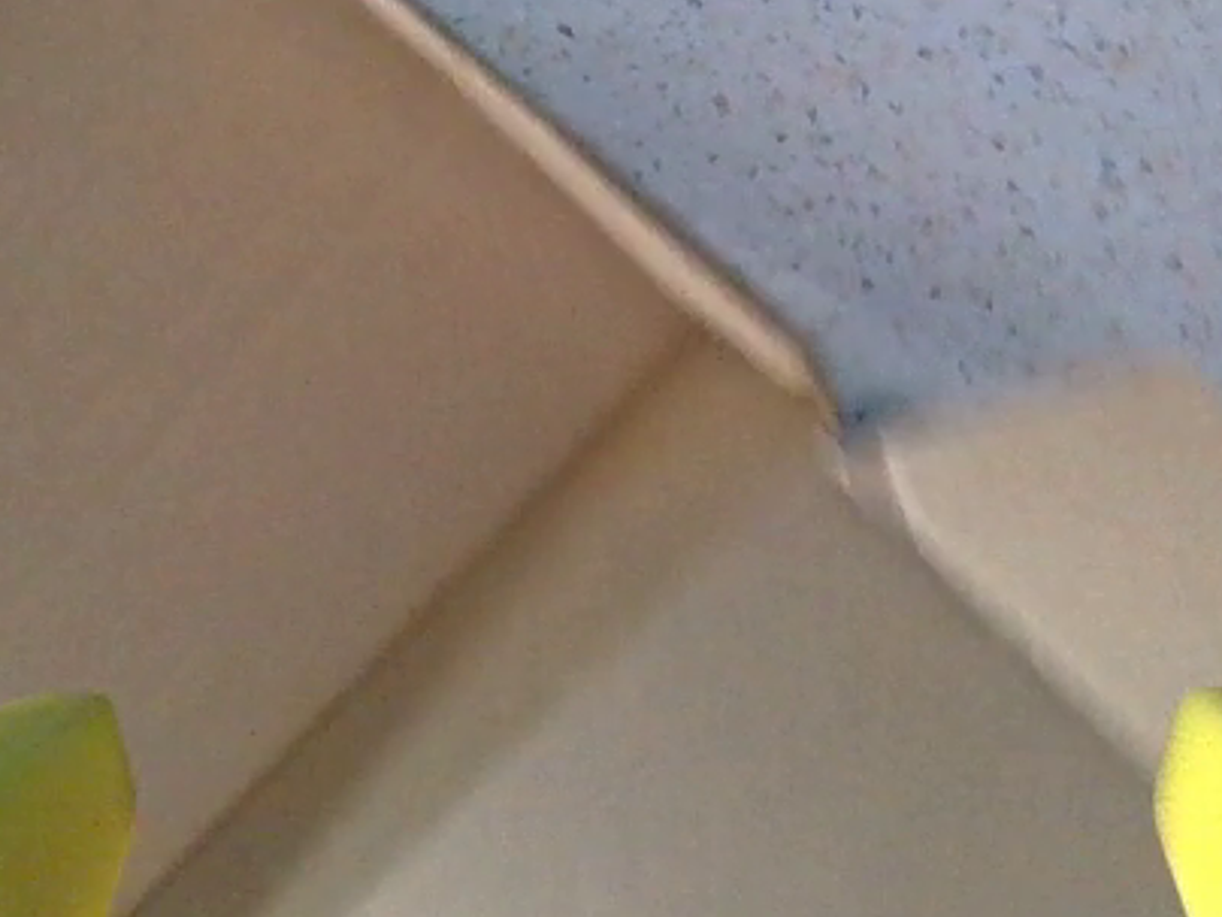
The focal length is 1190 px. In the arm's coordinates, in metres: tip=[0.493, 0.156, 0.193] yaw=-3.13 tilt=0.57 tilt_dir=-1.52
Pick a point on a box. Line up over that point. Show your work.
Box: at (300, 313)
Spot straight below the gripper: (655, 558)
Offset right in the image ≈ -0.076 m
Offset up in the image ≈ 0.054 m
Image right, in the arm's axes = (cos(yaw), sin(yaw)) = (cos(-3.13), sin(-3.13)) = (-1.000, -0.012)
Image up, in the arm's axes = (-sin(yaw), cos(yaw)) = (0.012, -1.000)
Move = offset right * image right + offset up * image up = -0.076 * (-1.000, -0.012) + 0.054 * (0.012, -1.000) = (0.077, -0.053) m
Goal = tip + move = (0.493, 0.156) + (0.077, -0.053) = (0.570, 0.103) m
Length of the move = sqrt(0.077^2 + (-0.053)^2) = 0.093 m
Lined up before the move (within 0.02 m)? 0.093 >= 0.02, so no
